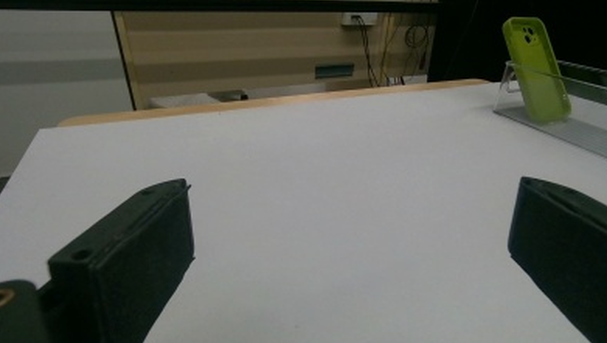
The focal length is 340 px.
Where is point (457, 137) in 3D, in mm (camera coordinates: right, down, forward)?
(189, -42, 408)

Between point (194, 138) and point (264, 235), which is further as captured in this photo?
point (194, 138)

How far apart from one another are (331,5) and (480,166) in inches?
39.60

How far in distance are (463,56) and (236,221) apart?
144.3cm

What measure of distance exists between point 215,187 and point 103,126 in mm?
199

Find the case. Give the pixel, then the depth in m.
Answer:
[534,70], 0.427 m

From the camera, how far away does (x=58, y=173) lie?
0.31 meters

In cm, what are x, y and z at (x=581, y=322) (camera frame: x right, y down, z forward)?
(6.1, 3.3, 7.1)

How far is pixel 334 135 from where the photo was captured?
40.1cm

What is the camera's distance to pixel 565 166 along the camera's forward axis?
0.35 metres

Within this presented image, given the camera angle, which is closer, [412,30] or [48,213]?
[48,213]

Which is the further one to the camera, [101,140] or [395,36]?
[395,36]

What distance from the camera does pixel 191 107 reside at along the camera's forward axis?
0.52 metres

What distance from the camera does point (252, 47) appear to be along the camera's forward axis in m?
1.44

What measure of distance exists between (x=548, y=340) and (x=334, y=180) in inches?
7.48

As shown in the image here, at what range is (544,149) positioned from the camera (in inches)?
15.17

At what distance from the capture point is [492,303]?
7.70 inches

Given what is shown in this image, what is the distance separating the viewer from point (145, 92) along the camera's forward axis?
4.500 feet
